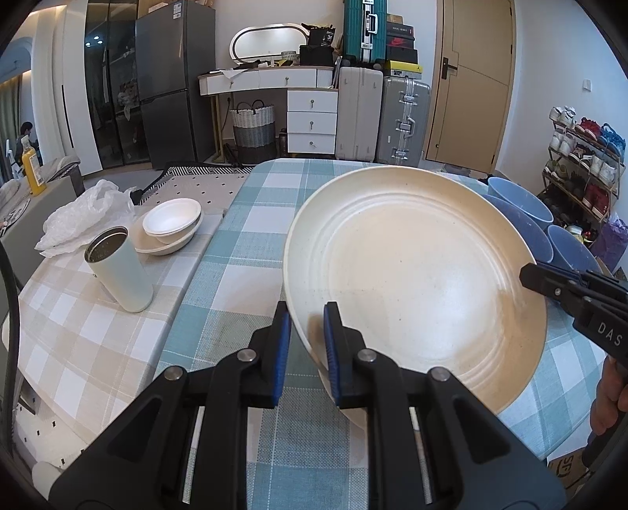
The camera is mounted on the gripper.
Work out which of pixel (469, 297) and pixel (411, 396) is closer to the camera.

pixel (411, 396)

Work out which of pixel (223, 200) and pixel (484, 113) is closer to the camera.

pixel (223, 200)

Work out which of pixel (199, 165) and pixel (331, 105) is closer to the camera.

pixel (331, 105)

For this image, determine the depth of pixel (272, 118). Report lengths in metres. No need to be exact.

approx. 2.0 m

